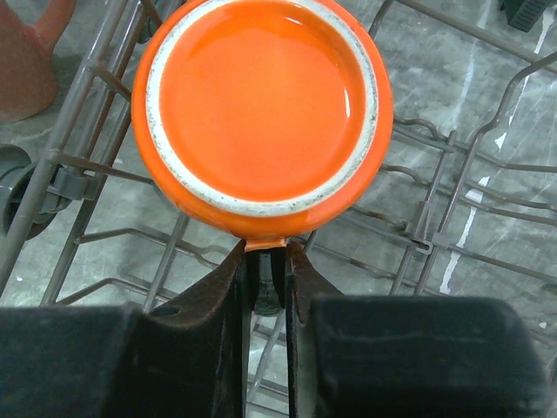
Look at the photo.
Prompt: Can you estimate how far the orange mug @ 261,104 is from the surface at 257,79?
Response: 0.8 cm

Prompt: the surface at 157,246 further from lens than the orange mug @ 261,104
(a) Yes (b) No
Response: a

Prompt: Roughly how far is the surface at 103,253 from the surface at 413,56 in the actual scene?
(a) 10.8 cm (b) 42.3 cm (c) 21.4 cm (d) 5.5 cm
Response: c

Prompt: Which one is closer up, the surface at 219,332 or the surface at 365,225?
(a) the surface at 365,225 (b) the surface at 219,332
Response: b

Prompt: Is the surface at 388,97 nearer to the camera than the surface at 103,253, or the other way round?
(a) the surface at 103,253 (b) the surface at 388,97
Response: b

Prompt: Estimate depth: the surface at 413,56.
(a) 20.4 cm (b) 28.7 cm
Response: a

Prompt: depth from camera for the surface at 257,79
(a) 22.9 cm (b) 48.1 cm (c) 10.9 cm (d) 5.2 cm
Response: c

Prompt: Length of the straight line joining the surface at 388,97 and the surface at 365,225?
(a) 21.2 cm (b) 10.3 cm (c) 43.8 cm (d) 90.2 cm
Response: b

